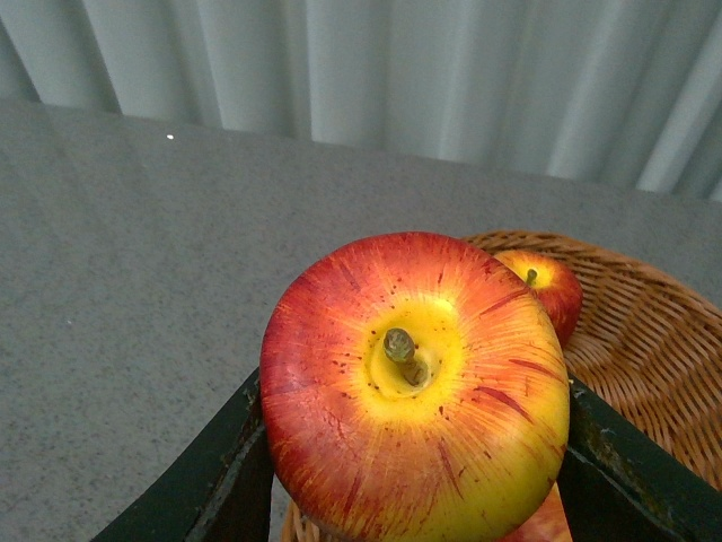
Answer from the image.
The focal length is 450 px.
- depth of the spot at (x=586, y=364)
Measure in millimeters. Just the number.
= 313
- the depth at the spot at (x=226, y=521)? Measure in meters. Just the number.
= 0.065
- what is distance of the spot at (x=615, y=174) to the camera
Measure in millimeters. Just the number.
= 538
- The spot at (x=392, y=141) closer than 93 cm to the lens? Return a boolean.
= True
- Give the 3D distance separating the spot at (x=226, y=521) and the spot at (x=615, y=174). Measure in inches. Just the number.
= 23.5
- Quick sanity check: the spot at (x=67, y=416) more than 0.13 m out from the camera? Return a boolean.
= True
